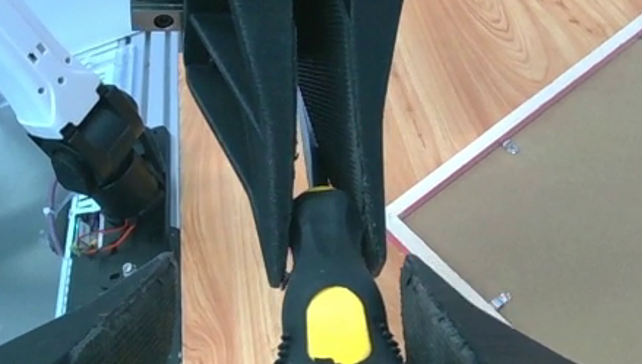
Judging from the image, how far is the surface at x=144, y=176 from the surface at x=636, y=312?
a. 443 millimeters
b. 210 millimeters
a. 443 millimeters
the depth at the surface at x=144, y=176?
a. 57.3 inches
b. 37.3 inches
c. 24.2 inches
c. 24.2 inches
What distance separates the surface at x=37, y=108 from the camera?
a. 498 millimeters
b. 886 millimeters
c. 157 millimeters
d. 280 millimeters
a. 498 millimeters
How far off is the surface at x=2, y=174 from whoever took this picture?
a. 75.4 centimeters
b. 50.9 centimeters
a. 75.4 centimeters
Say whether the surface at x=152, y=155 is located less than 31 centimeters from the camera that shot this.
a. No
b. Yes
a. No
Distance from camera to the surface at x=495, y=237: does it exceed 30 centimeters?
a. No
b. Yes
b. Yes
